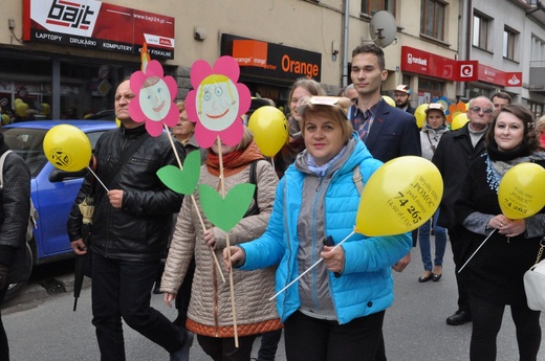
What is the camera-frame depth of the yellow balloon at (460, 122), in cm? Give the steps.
Opposite edges: (451, 121), (468, 121)
Actual span across the view ≈ 20.5 cm
Apparent span = 468 - 451 = 17 px
Focal length ≈ 630 px
Depth = focal length × actual span / apparent span = 630 × 20.5 / 17 = 759.7 cm
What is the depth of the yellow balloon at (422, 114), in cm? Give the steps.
Opposite edges: (424, 103), (419, 128)
Actual span across the view ≈ 38.9 cm
Apparent span = √((424 - 419)² + (128 - 103)²) = 25 px
Depth = focal length × actual span / apparent span = 630 × 38.9 / 25 = 980.3 cm
